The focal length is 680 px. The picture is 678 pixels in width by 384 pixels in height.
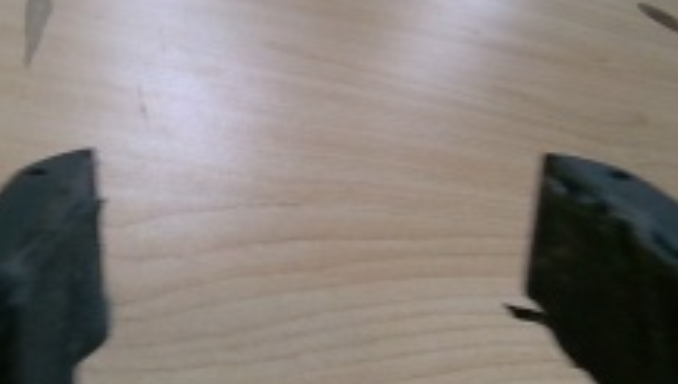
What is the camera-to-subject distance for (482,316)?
196 millimetres

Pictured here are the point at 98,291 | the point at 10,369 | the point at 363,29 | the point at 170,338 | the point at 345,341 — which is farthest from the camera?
the point at 363,29

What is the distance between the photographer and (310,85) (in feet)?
0.833

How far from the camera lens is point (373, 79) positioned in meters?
0.279

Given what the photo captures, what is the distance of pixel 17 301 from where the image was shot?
65 mm

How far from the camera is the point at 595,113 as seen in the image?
13.72 inches

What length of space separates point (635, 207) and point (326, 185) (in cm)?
12.9

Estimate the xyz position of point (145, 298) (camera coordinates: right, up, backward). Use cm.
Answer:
(-4.4, -2.4, -15.0)

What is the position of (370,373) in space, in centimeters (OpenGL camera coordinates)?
(0.7, -4.3, -16.3)

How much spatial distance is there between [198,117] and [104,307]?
0.406 ft

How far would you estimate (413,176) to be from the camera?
0.774 feet

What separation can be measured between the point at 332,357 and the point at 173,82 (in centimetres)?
10.9

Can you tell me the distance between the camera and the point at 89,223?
3.46 inches

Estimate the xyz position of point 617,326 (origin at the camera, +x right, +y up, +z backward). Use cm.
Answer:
(3.4, -1.6, -8.8)

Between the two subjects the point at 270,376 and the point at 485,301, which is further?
the point at 485,301

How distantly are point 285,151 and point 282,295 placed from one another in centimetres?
6.1

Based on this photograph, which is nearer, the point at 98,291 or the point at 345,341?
the point at 98,291

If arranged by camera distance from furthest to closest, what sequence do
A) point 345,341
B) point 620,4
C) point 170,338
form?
point 620,4 > point 345,341 > point 170,338

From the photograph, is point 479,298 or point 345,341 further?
point 479,298

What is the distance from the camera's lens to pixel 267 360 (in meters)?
0.152

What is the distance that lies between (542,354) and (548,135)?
5.37 inches

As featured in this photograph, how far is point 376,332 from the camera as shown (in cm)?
17.4

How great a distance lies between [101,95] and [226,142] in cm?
4.1
